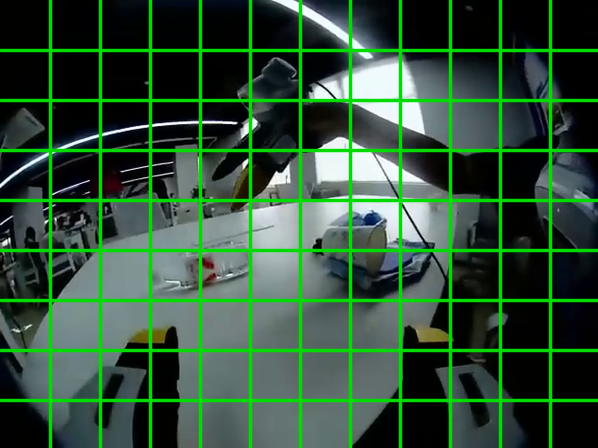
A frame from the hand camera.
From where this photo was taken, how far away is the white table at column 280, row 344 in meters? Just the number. 0.17
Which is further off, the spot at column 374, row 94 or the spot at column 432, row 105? spot at column 374, row 94
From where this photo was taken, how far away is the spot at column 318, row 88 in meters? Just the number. 2.70
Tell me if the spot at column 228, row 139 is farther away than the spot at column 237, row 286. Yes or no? yes
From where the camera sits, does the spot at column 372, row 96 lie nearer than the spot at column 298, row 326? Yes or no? no
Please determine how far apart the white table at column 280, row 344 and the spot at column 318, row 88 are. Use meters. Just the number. 3.69
